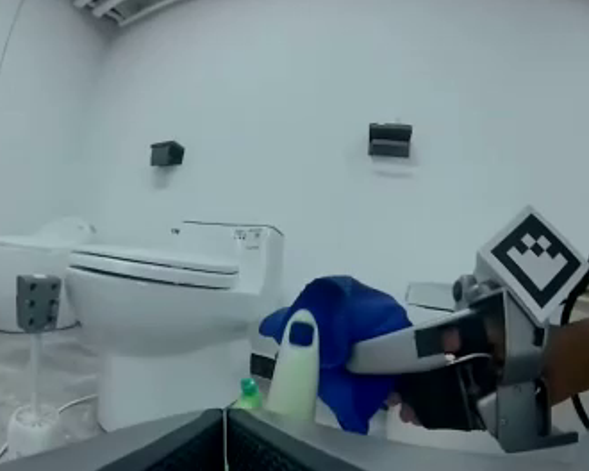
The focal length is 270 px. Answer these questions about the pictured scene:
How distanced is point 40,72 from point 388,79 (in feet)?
7.252

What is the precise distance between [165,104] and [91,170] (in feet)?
2.338

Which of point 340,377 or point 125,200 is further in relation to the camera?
point 125,200

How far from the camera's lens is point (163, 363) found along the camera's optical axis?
507 mm

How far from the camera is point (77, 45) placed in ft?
5.006

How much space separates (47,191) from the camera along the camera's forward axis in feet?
4.593

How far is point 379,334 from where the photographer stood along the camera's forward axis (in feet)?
0.672

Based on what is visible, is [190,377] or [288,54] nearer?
[190,377]

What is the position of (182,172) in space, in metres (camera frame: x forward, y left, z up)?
(1.358, 0.580, 0.356)

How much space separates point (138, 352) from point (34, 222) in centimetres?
170.0

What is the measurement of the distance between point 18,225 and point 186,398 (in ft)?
5.706

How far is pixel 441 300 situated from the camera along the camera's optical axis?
522 mm

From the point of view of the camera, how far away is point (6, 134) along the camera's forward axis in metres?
1.101

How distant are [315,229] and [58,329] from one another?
4.407 feet

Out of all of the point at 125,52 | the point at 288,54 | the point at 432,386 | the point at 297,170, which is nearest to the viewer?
the point at 432,386

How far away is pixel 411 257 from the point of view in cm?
104.8

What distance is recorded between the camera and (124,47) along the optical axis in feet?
5.761

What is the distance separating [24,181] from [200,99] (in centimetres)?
131.0

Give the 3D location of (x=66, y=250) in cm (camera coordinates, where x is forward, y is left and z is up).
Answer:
(98.1, 105.6, -3.8)

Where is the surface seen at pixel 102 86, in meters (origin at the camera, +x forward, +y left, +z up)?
(1.701, 1.429, 1.266)

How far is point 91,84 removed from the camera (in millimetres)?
1693

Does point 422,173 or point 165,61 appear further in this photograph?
point 165,61

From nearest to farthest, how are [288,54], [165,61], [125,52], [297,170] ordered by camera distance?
[297,170]
[288,54]
[165,61]
[125,52]
